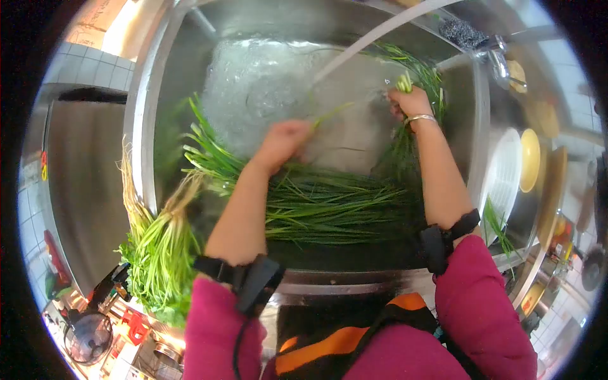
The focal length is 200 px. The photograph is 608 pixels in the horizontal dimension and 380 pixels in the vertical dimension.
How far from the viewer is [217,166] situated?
31.6cm

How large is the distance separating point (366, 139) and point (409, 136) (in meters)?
0.09

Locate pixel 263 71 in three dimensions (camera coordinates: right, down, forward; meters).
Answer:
(-0.091, -0.227, 0.278)

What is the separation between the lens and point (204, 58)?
0.25 m

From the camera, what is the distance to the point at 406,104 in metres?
0.28

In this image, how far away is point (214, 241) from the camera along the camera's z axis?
218mm

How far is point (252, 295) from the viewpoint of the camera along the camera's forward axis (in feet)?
0.58

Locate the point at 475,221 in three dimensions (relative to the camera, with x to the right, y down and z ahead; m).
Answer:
(0.253, 0.032, 0.229)

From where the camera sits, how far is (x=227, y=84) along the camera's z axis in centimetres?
27.6

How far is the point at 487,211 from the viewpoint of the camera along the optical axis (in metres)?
0.42

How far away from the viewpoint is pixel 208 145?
0.30 m

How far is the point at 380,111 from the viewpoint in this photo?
1.125 ft

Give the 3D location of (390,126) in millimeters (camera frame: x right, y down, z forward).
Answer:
(155, -154, 363)

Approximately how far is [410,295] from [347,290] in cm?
10.2
